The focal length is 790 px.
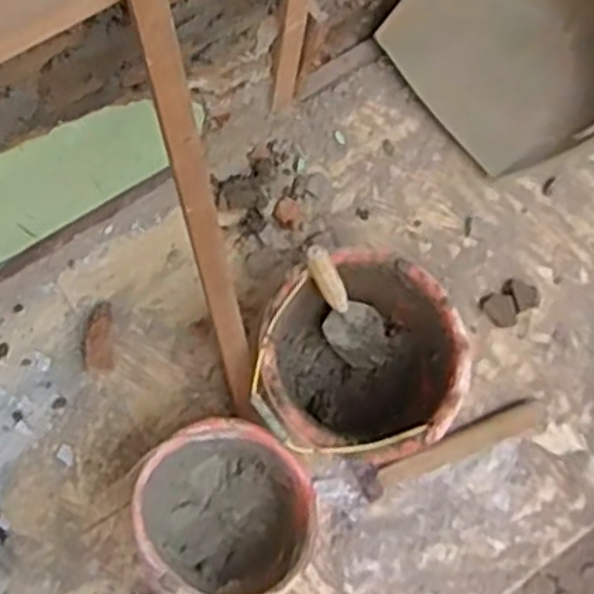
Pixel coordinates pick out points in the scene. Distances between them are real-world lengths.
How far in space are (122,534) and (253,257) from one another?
49.8cm

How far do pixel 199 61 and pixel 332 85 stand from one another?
52.3cm

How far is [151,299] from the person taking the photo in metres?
1.414

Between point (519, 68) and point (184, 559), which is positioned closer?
point (184, 559)

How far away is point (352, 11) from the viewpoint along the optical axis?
161.5 cm

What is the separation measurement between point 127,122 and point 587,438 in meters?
0.911

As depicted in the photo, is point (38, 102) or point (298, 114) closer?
point (38, 102)

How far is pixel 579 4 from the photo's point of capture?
5.119ft

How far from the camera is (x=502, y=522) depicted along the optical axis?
1413mm

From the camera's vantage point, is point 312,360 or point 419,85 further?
point 419,85

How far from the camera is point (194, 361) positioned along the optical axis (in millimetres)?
1401

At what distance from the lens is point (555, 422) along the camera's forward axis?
1.446 metres

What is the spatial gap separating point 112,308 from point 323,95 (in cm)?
57.6

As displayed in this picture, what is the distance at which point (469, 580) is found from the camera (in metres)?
1.387

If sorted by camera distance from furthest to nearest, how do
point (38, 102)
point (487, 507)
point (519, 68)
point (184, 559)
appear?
point (519, 68) → point (487, 507) → point (184, 559) → point (38, 102)

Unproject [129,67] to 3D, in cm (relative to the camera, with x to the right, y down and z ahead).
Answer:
(-21.6, -29.7, 97.9)

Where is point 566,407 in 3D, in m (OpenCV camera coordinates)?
(0.434, 0.166, 1.452)

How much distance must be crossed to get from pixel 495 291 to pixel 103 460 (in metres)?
0.730

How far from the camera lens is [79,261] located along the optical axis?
1414 mm

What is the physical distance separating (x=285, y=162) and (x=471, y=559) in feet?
2.320

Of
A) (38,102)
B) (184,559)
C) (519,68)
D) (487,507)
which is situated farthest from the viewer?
(519,68)

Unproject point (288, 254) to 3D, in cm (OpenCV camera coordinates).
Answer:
(-1.8, -8.1, 144.9)

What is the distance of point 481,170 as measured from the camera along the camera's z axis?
153.0cm
